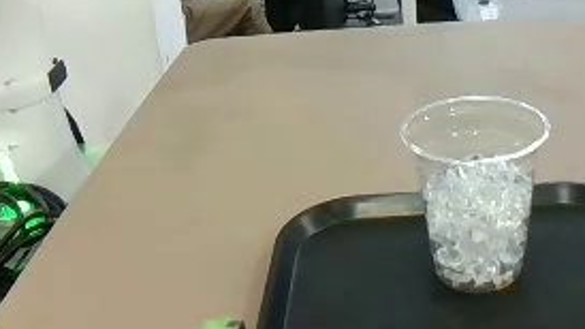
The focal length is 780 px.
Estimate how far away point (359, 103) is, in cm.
77.3
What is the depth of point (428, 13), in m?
3.589
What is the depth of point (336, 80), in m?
0.834
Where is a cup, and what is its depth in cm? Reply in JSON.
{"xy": [472, 142], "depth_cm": 47.8}
